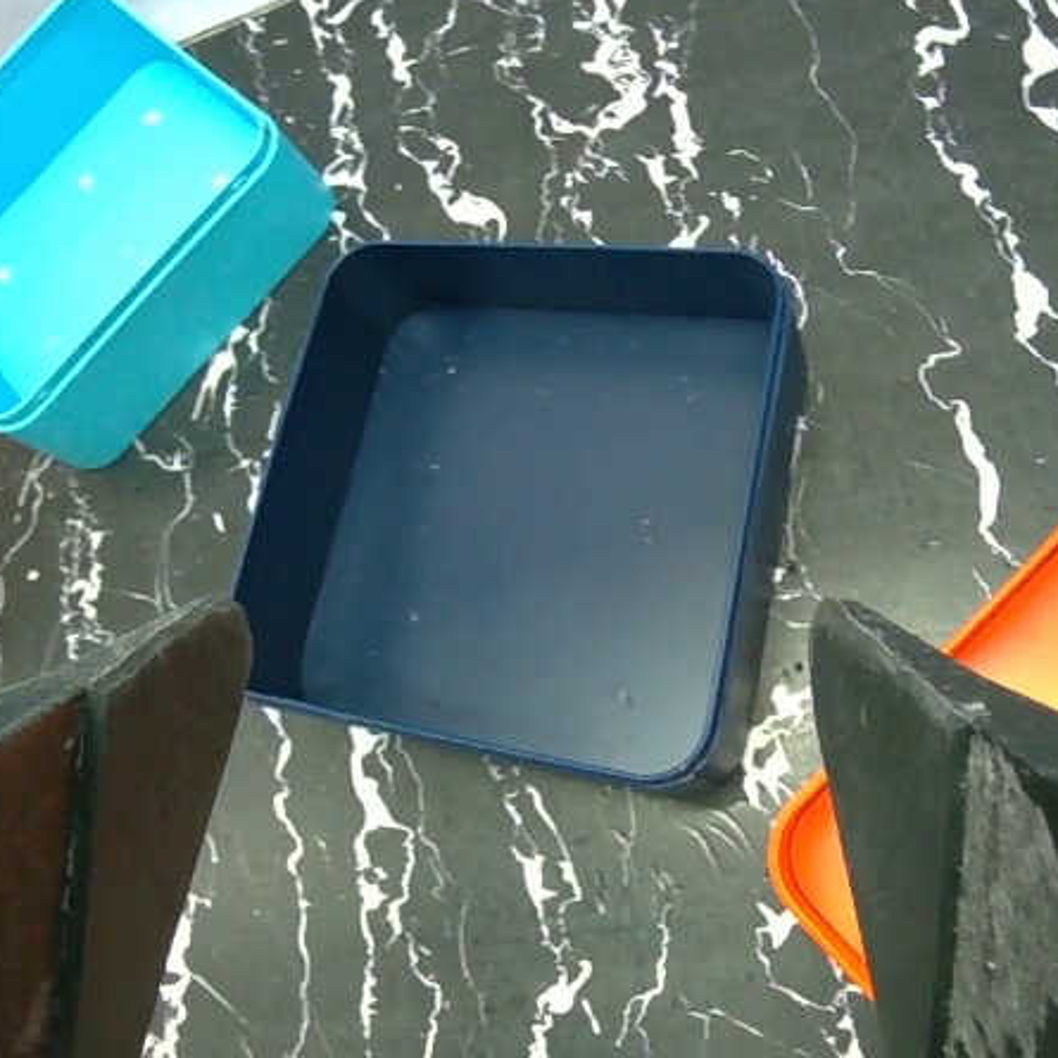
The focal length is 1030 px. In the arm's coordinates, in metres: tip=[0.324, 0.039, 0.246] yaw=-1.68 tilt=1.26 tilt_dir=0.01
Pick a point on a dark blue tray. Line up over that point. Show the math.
Dark blue tray: pixel (507, 571)
Spot straight below the gripper: (768, 774)
Offset right in the image ~ -0.095 m
Offset up in the image ~ 0.081 m
Image right, in the arm's axes = (cos(yaw), sin(yaw)) = (cos(-1.68), sin(-1.68)) = (-0.109, -0.994)
Image up, in the arm's axes = (-sin(yaw), cos(yaw)) = (0.994, -0.109)
Move = offset right * image right + offset up * image up = -0.095 * (-0.109, -0.994) + 0.081 * (0.994, -0.109) = (0.091, 0.086) m
New position = tip + move = (0.324, 0.039) + (0.091, 0.086) = (0.415, 0.125) m
Length of the move = sqrt(0.091**2 + 0.086**2) = 0.125 m
Lined up to begin with (within 0.02 m)? 0.125 >= 0.02, so no
